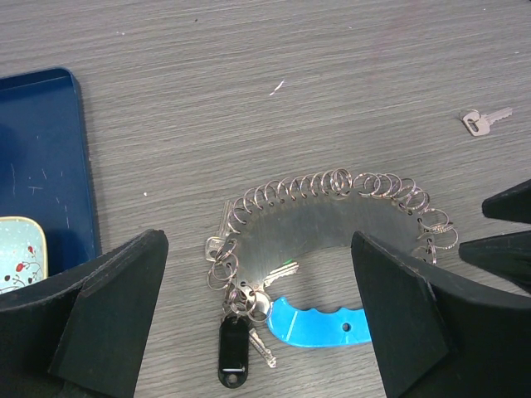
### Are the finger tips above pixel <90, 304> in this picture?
Yes.

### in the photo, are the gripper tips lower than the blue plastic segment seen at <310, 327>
No.

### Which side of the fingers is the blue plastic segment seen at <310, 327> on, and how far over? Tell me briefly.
36 millimeters to the right, more or less.

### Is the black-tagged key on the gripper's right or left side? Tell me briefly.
Going by the photo, left.

